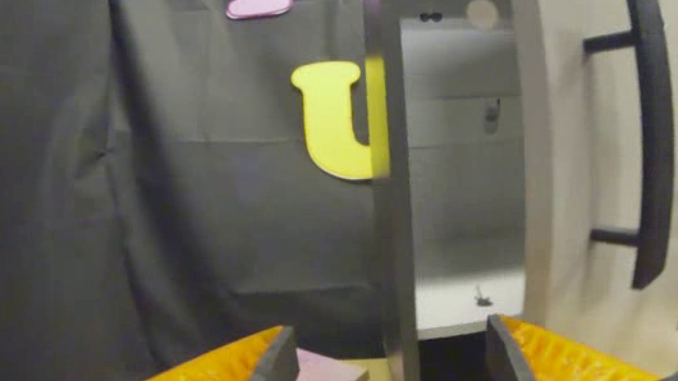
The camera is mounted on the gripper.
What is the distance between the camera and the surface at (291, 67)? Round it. Roughly 95 centimeters.
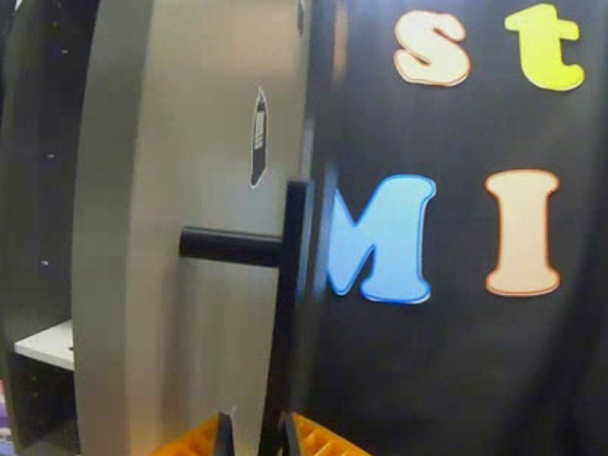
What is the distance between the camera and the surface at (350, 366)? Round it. Roughly 91 centimeters.
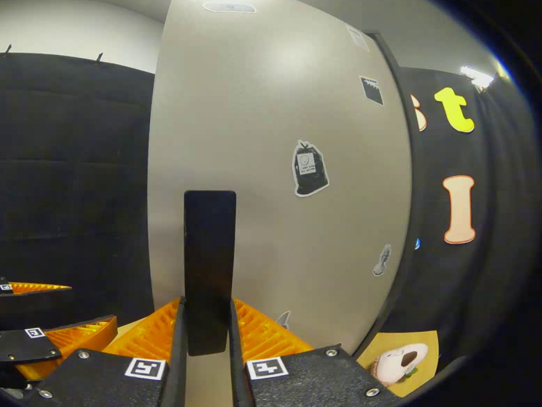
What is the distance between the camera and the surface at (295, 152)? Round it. Roughly 17 centimeters.
